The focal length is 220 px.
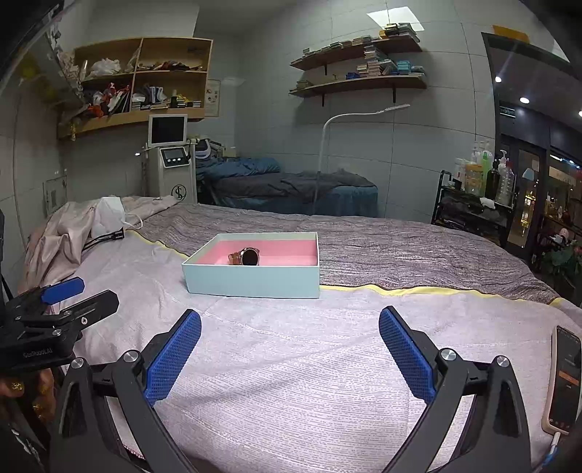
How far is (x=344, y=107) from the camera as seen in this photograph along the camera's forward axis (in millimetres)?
1524

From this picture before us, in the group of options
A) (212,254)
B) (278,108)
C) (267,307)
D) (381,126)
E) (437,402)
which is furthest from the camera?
(278,108)

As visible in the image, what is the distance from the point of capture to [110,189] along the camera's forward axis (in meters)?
1.489

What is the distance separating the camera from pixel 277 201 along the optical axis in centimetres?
125.4

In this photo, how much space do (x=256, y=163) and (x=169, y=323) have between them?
2038 mm

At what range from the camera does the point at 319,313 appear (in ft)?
0.857

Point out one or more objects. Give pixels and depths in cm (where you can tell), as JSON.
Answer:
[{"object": "darker striped blanket", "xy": [400, 250], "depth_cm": 40.6}, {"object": "pale teal box", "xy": [251, 280], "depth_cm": 29.3}, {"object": "watch", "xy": [245, 256], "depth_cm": 37.6}, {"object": "phone", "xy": [563, 378]}]

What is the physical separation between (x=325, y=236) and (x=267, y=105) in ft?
7.748

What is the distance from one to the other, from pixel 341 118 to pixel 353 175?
24.02 inches

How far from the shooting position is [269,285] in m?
0.293

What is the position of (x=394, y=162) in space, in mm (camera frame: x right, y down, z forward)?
(724, -580, 1361)

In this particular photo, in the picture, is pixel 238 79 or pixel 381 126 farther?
pixel 238 79

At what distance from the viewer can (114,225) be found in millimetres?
471

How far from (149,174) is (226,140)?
5.393 feet

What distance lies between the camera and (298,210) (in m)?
1.182

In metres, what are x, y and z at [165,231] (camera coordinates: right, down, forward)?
(-0.328, -0.035, 0.520)

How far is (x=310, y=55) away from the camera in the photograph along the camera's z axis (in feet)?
4.431

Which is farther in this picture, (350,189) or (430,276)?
(350,189)
